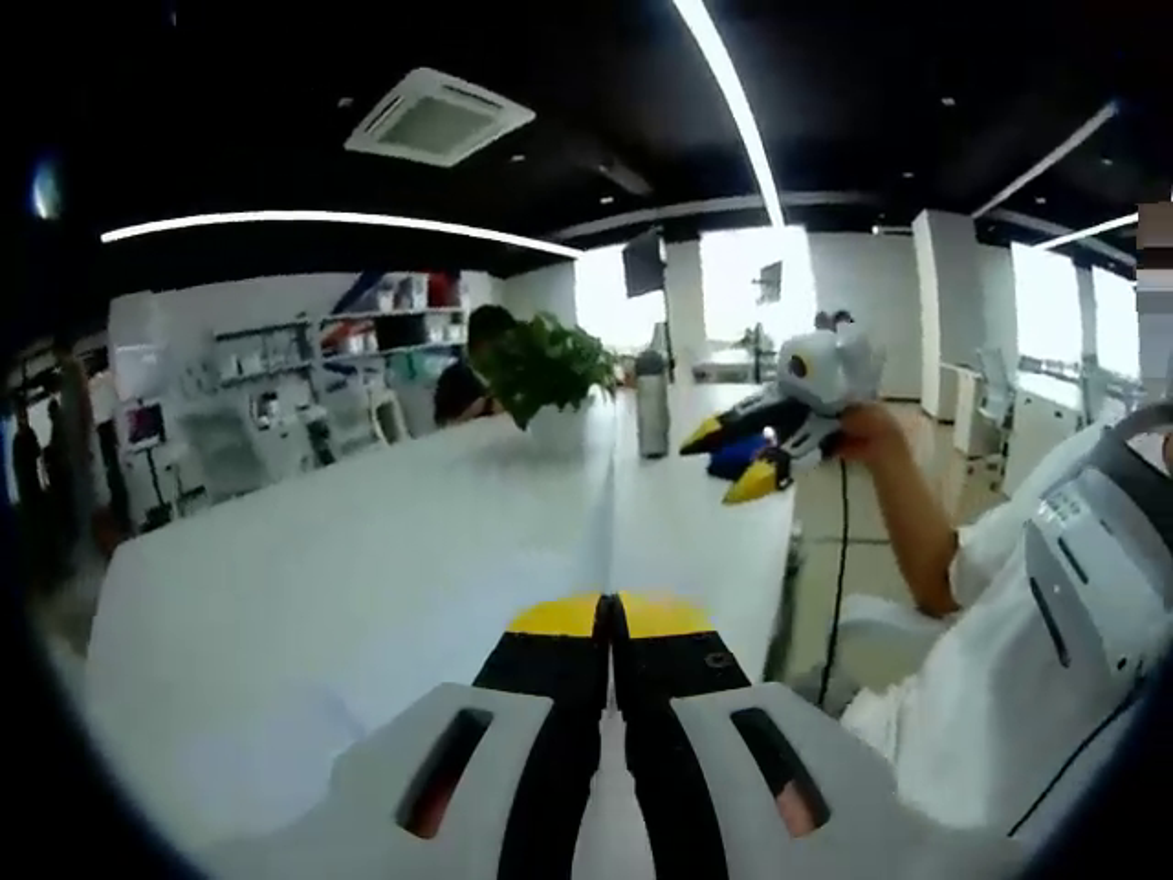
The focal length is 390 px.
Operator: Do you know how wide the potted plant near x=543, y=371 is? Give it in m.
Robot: 0.254 m, roughly.
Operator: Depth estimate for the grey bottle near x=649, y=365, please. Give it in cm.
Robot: Its depth is about 83.7 cm.
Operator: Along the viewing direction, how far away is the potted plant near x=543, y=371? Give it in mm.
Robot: 850 mm or so.
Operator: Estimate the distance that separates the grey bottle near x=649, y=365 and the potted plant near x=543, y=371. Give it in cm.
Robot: approx 23.5 cm
